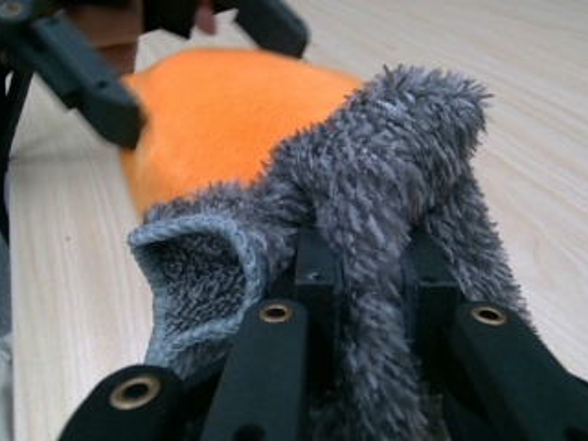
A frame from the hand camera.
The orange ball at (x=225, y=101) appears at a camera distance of 12.4 cm.
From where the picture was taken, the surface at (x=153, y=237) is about 9.6 cm away.
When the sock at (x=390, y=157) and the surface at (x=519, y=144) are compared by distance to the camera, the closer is the sock at (x=390, y=157).
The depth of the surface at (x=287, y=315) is 6.8 cm.
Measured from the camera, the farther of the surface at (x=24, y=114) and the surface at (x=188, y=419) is the surface at (x=24, y=114).
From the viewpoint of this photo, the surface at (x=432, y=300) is 7.1 cm away.
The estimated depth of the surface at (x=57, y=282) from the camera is 22.4 cm.
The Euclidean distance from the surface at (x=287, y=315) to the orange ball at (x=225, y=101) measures 7.9 cm.
